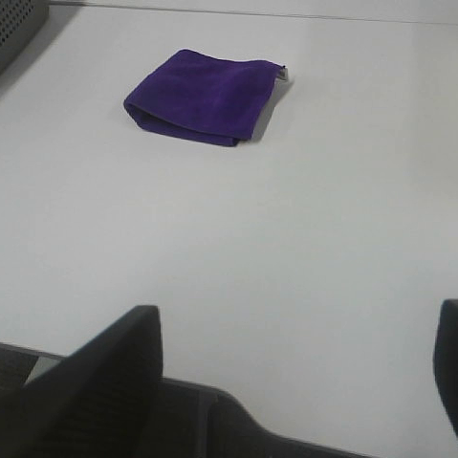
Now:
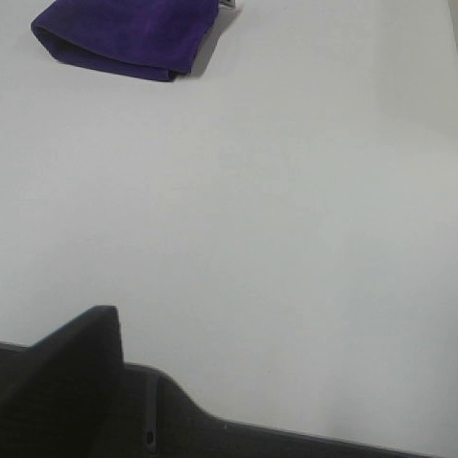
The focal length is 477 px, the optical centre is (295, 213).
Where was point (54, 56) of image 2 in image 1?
[140, 126]
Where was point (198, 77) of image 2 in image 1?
[257, 142]
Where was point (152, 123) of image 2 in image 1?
[219, 183]
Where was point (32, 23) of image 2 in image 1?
[125, 100]
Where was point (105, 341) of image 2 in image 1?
on the gripper
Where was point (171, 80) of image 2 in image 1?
[234, 145]
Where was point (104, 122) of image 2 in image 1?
[180, 182]
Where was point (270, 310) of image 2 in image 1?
[316, 345]
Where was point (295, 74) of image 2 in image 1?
[339, 138]
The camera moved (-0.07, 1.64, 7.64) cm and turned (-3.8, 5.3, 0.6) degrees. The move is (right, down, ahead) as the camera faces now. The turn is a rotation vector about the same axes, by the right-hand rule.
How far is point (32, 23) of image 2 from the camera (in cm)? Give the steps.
Same point in image 1: (125, 100)
Lens distortion: small
Without the rotation = (125, 100) rotated by (3.8, -5.3, -0.6) degrees = (68, 63)
Shift in y = 63 - 23 = 40 px
Pixels from centre = 63 - 213 = -150 px
Depth = (focal length × move down - pixels from centre × move ahead) / shift = (477 × 1.64 - (-150) × 7.64) / 40 = (782.28 - (-1146)) / 40 = 1928.28 / 40 = 48.2 cm
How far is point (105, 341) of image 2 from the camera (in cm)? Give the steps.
Same point in image 1: it moves with the camera, so can't triangulate
Depth ≈ 11.0 cm
